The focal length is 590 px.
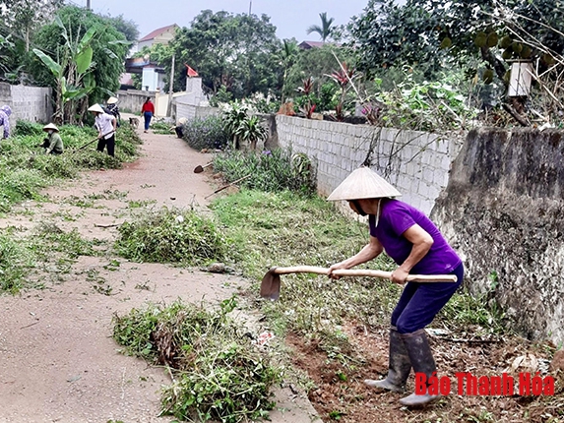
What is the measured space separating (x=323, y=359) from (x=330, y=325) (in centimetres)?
53

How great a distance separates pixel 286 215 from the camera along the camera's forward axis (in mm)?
9047

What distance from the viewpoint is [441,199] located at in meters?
6.24

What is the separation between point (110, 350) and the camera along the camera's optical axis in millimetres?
4143

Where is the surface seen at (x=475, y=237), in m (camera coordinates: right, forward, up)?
(1.78, 5.46, -0.24)

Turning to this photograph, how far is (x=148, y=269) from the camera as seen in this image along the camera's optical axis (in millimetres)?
6213

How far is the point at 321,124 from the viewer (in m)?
11.3

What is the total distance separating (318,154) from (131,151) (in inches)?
297

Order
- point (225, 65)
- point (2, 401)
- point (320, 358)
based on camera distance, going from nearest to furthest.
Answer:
point (2, 401), point (320, 358), point (225, 65)

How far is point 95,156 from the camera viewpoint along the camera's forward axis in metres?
14.0

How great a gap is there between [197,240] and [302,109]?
9555mm

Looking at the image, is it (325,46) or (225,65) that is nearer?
(325,46)

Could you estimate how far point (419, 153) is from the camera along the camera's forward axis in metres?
6.96

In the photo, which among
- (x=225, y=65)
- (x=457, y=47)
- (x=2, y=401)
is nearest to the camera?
(x=2, y=401)

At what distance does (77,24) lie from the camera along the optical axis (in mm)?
21609

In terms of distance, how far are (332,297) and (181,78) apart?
41198 mm

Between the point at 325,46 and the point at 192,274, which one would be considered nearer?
the point at 192,274

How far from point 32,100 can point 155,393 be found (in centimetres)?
1765

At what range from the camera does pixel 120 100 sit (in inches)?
1689

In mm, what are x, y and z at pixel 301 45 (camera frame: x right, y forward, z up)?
(1870, 56321, 15773)

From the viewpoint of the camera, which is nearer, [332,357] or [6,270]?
[332,357]

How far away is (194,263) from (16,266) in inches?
70.6

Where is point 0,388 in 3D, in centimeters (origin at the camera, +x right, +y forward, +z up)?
(-166, 348, -104)
